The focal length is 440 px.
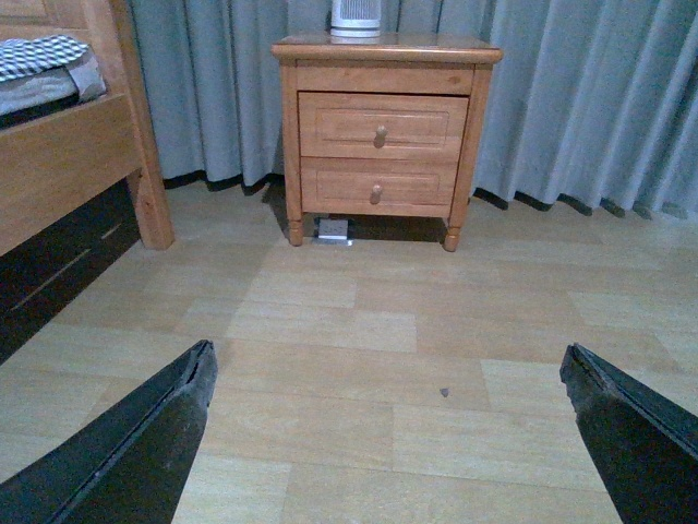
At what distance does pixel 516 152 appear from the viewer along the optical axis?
4.165 ft

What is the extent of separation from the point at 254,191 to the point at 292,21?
1.923 feet

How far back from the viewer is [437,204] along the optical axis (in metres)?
1.050

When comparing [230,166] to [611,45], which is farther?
[230,166]

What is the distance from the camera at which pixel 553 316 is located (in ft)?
3.096

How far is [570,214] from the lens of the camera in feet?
4.512

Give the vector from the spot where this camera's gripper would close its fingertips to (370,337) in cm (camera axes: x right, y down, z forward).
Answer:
(3.5, 11.8, 77.4)

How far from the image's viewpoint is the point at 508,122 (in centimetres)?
125.4

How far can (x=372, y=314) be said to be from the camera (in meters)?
0.942

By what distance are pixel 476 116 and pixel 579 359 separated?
952mm

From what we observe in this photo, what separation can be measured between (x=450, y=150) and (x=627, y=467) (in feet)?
3.196

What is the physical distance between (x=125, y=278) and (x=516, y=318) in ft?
3.001

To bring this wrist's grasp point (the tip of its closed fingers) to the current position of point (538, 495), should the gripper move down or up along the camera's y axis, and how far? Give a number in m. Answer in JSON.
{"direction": "down", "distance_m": 0.294}

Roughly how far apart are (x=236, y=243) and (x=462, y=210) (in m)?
0.610

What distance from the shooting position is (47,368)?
30.99 inches

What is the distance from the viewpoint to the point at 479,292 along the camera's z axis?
40.19 inches

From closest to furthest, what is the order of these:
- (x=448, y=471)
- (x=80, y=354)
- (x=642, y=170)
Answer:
(x=448, y=471) < (x=80, y=354) < (x=642, y=170)

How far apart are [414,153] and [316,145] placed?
0.224m

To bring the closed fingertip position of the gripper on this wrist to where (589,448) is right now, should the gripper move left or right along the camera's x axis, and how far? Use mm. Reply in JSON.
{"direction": "right", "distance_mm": 42}

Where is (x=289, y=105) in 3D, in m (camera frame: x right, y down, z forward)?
(-0.130, -0.358, 0.954)

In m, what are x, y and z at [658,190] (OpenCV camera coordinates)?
(0.935, -0.235, 1.302)

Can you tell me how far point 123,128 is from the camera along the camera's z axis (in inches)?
36.01

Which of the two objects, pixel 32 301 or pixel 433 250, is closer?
pixel 32 301

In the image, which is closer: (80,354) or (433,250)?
(80,354)

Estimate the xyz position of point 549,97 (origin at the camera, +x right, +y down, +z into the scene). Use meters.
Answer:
(0.550, -0.467, 1.185)

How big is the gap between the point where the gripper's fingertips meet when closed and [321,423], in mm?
641

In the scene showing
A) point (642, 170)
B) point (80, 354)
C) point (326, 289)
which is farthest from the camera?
point (642, 170)
